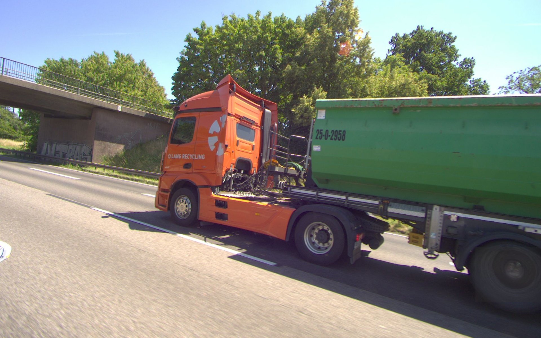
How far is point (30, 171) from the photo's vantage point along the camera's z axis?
1743cm

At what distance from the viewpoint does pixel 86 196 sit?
10378mm

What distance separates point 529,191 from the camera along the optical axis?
13.3 feet

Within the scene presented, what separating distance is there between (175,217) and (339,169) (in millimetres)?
5355

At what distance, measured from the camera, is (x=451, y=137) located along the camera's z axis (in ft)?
14.5

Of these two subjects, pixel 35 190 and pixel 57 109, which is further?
pixel 57 109

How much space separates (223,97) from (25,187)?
30.0 ft

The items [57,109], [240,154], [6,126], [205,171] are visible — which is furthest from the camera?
[6,126]

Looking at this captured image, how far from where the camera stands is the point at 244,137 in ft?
21.3

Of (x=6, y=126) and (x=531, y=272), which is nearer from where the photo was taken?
(x=531, y=272)

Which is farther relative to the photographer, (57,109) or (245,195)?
(57,109)

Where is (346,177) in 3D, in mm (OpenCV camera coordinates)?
(1466, 14, 5465)

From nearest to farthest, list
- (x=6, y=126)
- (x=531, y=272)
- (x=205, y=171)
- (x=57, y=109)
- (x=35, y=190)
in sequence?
(x=531, y=272) < (x=205, y=171) < (x=35, y=190) < (x=57, y=109) < (x=6, y=126)

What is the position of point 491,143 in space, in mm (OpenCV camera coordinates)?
(3300, -480, 4182)

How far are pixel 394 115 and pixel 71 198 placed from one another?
10.1 meters

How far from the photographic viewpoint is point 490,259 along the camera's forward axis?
15.8ft

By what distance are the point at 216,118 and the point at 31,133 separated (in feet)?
146

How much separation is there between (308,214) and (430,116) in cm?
269

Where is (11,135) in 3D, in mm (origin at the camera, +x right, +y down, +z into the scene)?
(-71390, -10790, 76426)

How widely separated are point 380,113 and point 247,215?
3358 millimetres

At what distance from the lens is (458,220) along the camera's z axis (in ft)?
14.6

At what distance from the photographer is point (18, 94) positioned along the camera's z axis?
23.3 metres

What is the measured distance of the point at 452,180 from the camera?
178 inches
